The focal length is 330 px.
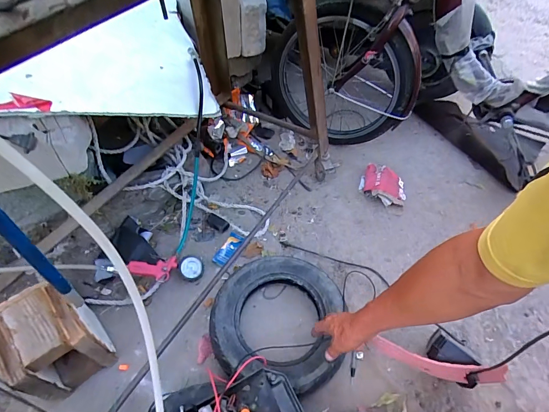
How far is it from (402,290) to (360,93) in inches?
30.00

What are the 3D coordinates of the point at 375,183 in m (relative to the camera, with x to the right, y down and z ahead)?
(0.329, -0.073, 1.083)

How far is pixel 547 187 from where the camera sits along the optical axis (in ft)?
0.931

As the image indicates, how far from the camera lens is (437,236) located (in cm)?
101.0

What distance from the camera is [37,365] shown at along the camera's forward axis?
23.53 inches

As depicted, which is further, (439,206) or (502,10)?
(502,10)

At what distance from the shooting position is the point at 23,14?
298mm

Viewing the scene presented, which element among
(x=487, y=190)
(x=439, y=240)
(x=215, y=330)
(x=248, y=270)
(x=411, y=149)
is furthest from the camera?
(x=411, y=149)

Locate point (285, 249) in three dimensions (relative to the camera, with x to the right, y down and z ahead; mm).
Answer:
(30, 125, 956)

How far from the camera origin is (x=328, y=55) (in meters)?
1.507

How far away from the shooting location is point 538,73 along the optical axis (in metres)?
1.735

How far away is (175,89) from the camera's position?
0.828 meters

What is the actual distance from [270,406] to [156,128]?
2.665 feet

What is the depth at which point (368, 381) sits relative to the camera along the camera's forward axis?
29.73 inches

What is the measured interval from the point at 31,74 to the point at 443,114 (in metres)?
1.365

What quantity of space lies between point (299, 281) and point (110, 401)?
0.489m

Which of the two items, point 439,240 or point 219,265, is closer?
point 219,265

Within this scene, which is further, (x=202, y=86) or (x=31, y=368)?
(x=202, y=86)

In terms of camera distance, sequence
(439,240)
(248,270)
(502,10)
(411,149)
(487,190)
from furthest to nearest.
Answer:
(502,10)
(411,149)
(487,190)
(439,240)
(248,270)

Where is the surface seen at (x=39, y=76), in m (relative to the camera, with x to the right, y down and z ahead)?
(-0.503, -0.277, 0.712)

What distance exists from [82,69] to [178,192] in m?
0.382

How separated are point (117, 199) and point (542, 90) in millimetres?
1215

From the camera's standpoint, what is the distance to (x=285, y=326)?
82.6 centimetres
